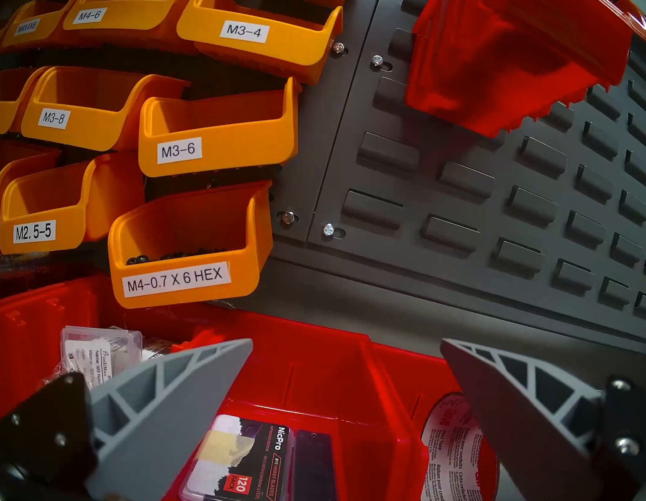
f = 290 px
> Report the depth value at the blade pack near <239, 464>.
It's roughly 5.7 in from the lens.
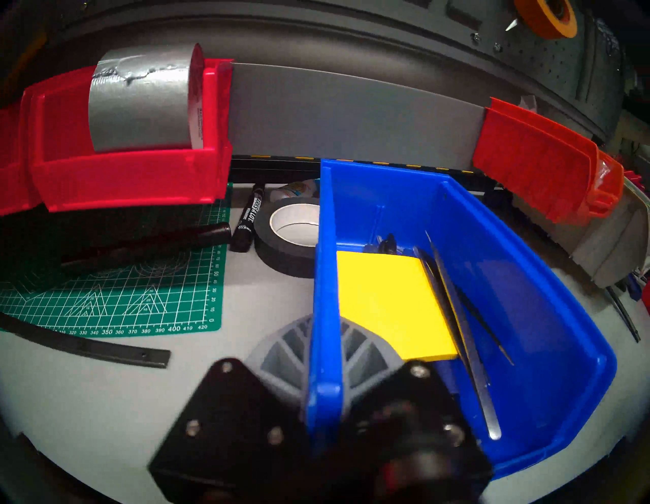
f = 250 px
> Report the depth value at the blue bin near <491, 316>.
It's roughly 5.0 in from the lens.
